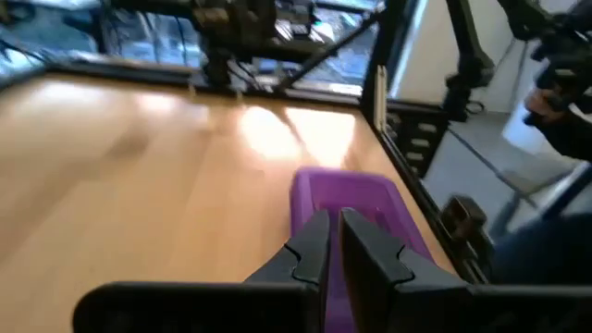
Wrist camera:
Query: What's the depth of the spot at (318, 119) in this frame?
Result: Approx. 68.3 cm
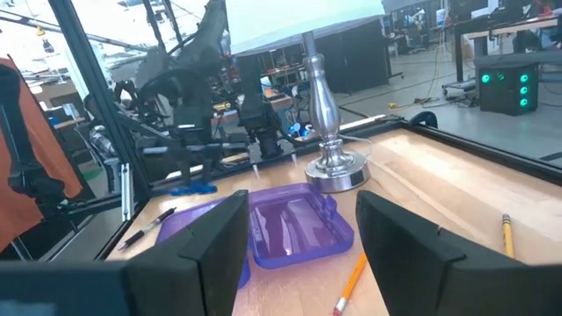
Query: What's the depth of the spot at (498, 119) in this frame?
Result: Approx. 284.8 cm
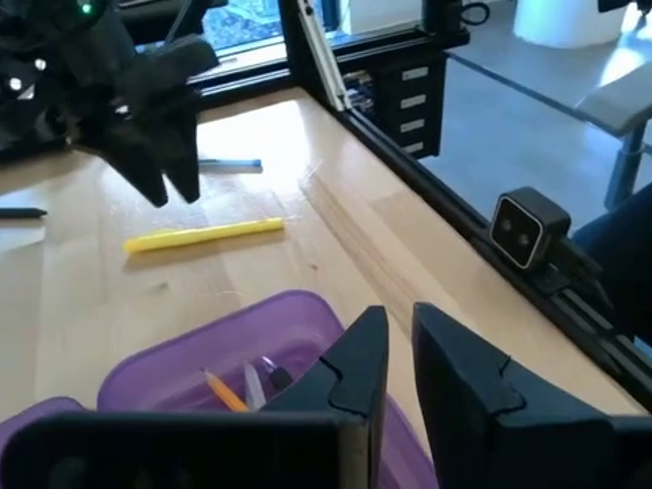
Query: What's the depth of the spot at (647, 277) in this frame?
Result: Approx. 66.3 cm
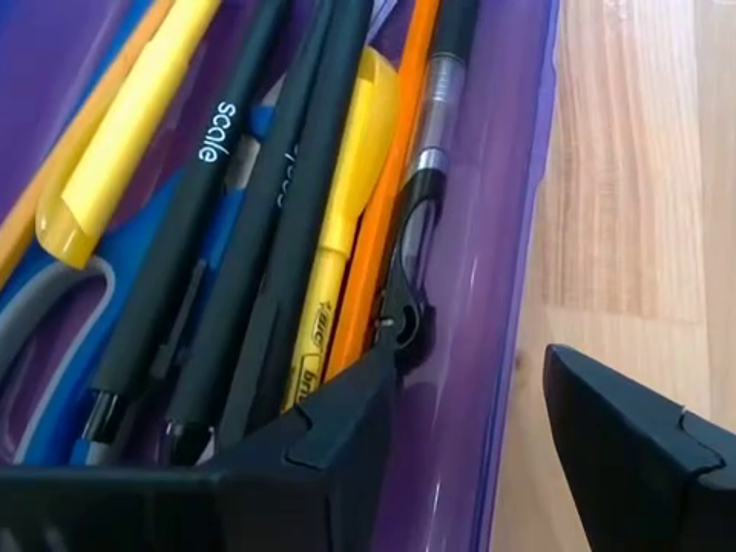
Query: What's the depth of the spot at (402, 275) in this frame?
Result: Approx. 11.9 cm
